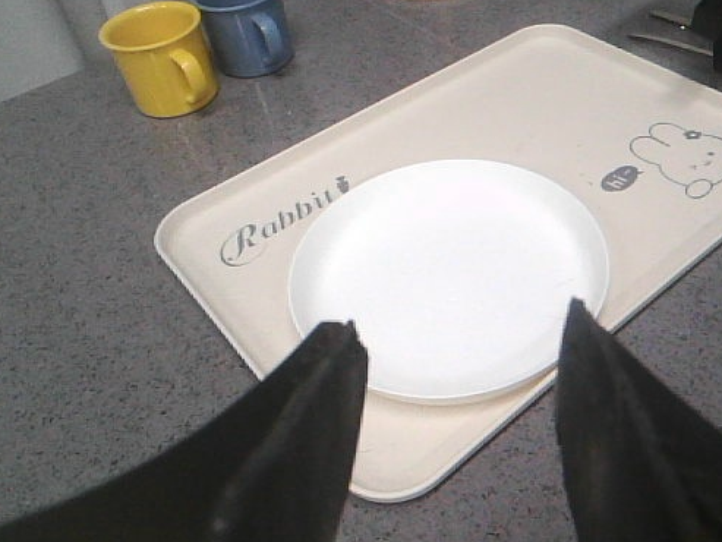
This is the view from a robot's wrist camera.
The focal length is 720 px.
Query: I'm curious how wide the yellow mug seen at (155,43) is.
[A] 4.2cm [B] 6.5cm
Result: [B]
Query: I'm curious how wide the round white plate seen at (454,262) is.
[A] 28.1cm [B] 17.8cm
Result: [B]
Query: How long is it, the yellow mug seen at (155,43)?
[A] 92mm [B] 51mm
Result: [A]
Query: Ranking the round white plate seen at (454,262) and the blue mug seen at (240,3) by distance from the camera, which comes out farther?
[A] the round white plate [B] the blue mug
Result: [B]
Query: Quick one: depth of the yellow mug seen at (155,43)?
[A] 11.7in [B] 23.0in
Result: [B]
